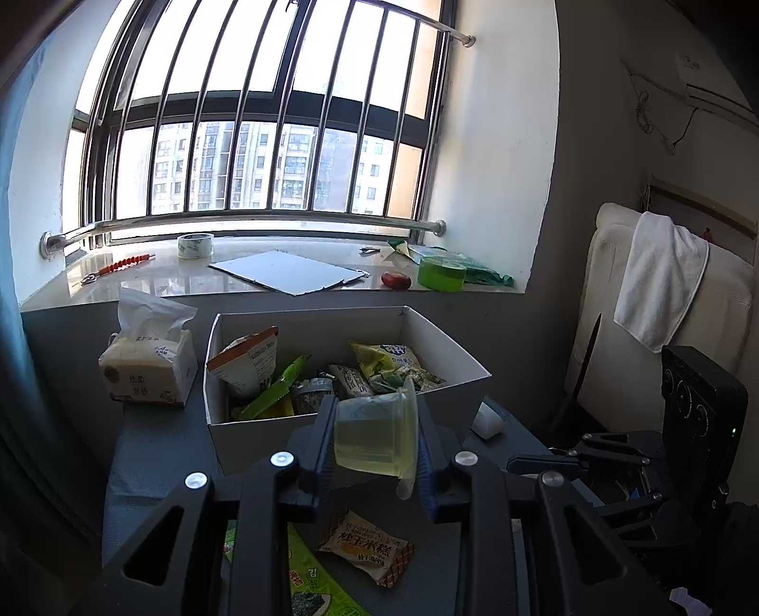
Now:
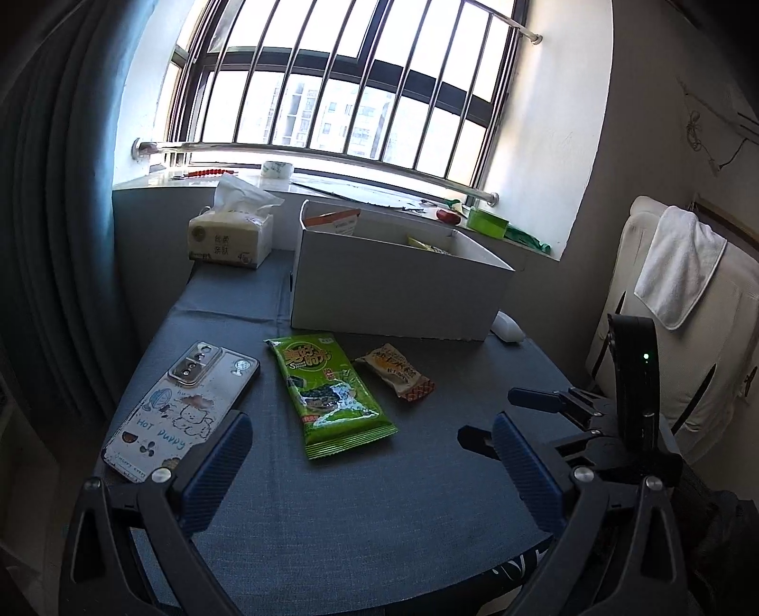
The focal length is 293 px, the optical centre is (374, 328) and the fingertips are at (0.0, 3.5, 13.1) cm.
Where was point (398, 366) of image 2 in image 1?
[369, 548]
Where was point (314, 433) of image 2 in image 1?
out of view
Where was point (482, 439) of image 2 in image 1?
out of view
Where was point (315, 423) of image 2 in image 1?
out of view
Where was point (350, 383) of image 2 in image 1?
[322, 588]
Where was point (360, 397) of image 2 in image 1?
[337, 601]
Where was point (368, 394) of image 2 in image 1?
[344, 594]
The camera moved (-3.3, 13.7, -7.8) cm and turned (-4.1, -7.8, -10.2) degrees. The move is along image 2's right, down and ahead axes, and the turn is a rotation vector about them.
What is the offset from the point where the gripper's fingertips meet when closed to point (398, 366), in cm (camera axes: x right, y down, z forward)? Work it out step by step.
Match in image 1: (369, 548)
Lens distortion: too large to triangulate
Depth by eye ≈ 29.6 cm
Right of the camera = (x − centre x) × depth / focal length = (398 − 374) × 29.6 / 293 = 2.4 cm
Down from the camera = (y − centre y) × depth / focal length = (366 − 328) × 29.6 / 293 = 3.8 cm
Offset = (right, down, depth) − fingertips = (2.4, 3.8, 29.6) − (0.0, 3.5, 13.1) = (2.4, 0.3, 16.5) cm
Is that point where the fingertips would close? no
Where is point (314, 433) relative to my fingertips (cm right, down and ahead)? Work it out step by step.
Match in image 1: out of view, so can't triangulate
Depth by eye ≈ 20.7 cm
Right of the camera ≈ -4.5 cm
Down from the camera ≈ 7.9 cm
Offset = (right, down, depth) − fingertips = (-4.5, 7.9, 20.7) − (0.0, 3.5, 13.1) = (-4.5, 4.4, 7.6) cm
Is that point where the fingertips would close? no
